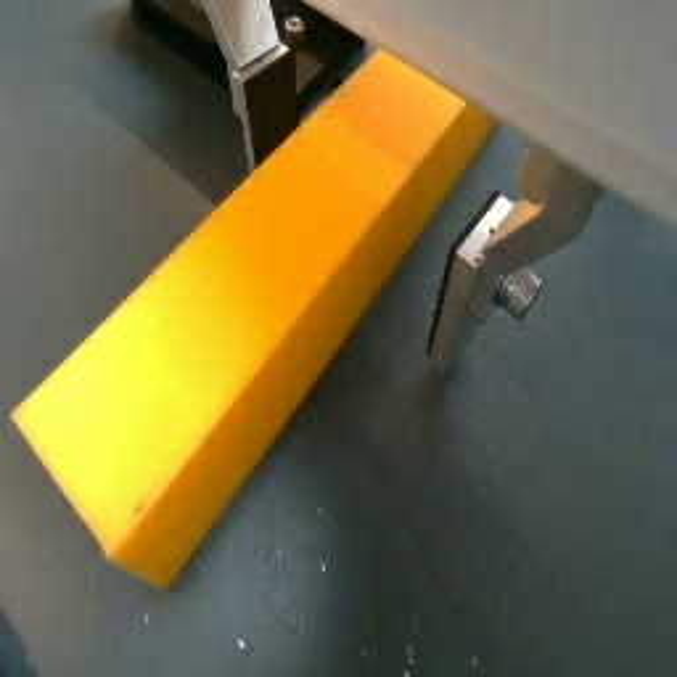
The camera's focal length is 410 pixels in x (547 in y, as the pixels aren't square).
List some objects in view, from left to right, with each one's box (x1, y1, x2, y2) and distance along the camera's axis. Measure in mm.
yellow rectangular block: [13, 53, 492, 587], 93 mm
black metal base plate: [132, 0, 365, 108], 202 mm

